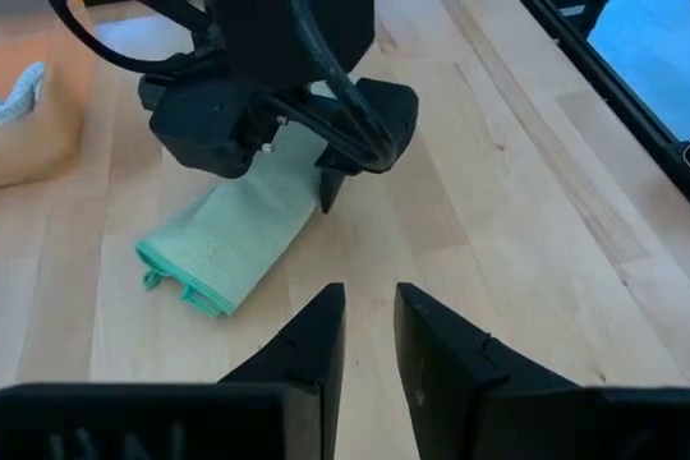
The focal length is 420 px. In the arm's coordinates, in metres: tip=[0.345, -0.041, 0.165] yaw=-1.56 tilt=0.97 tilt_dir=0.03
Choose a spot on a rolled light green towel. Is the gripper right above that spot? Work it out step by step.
Rolled light green towel: pixel (234, 230)
Where the gripper would land: (362, 430)
Offset right in the image ≈ -0.083 m
Offset up in the image ≈ 0.119 m
Image right, in the arm's axes = (cos(yaw), sin(yaw)) = (cos(-1.56), sin(-1.56)) = (0.011, -1.000)
Image up, in the arm's axes = (-sin(yaw), cos(yaw)) = (1.000, 0.011)
Move = offset right × image right + offset up × image up = -0.083 × (0.011, -1.000) + 0.119 × (1.000, 0.011) = (0.118, 0.084) m
Goal = tip + move = (0.345, -0.041) + (0.118, 0.084) = (0.463, 0.043) m
Distance to move = √(0.118² + 0.084²) = 0.145 m
Lined up (within 0.02 m)? 0.145 ≥ 0.02, so no
